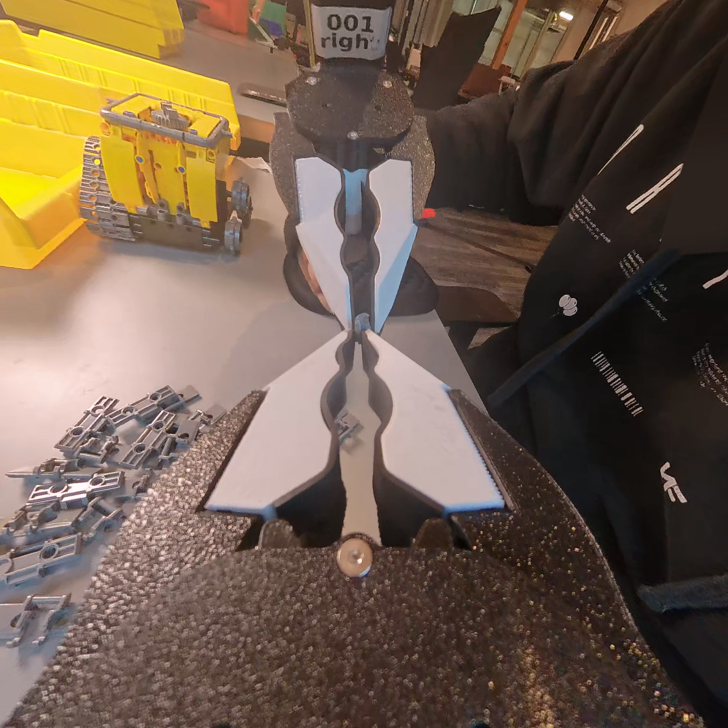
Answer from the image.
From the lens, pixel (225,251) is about 14 inches away.
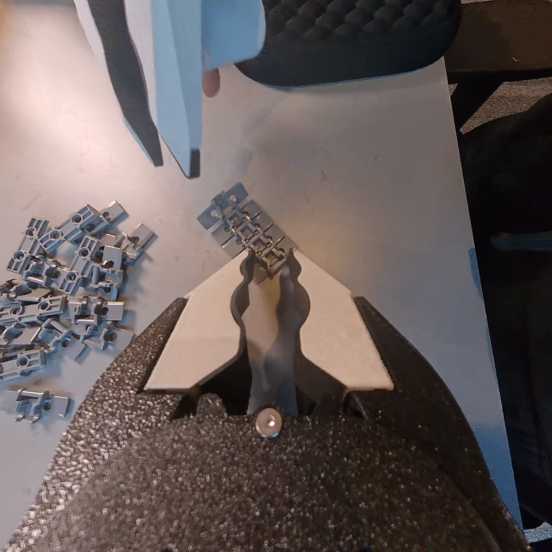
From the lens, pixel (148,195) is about 6 inches away.
